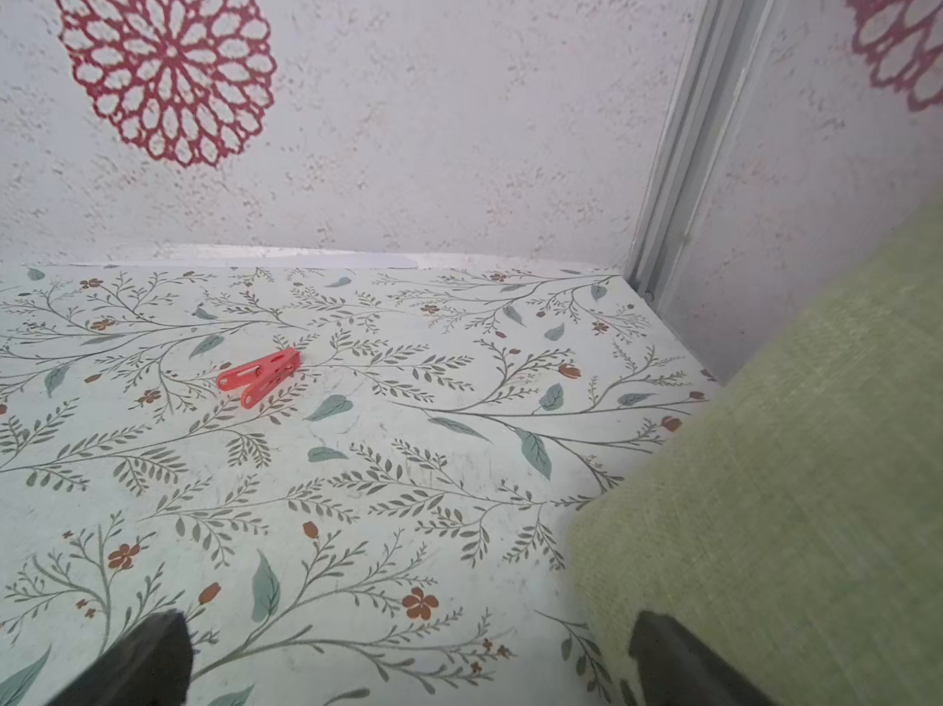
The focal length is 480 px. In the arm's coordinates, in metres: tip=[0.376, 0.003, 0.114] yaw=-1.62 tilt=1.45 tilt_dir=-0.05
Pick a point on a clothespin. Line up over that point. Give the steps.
Clothespin: at (264, 373)
Spot straight below the gripper: below the picture
Offset right in the picture: about -0.098 m
Offset up in the picture: about 0.216 m
Picture right, in the arm's axes = (cos(yaw), sin(yaw)) = (cos(-1.62), sin(-1.62)) = (-0.049, -0.999)
Picture up, in the arm's axes = (-sin(yaw), cos(yaw)) = (0.999, -0.049)
Move = offset right * picture right + offset up * picture up = -0.098 * (-0.049, -0.999) + 0.216 * (0.999, -0.049) = (0.221, 0.087) m
Target = tip + move = (0.376, 0.003) + (0.221, 0.087) = (0.597, 0.090) m
Length of the move = sqrt(0.221^2 + 0.087^2) = 0.238 m
Lined up already (within 0.02 m)? 0.238 >= 0.02, so no
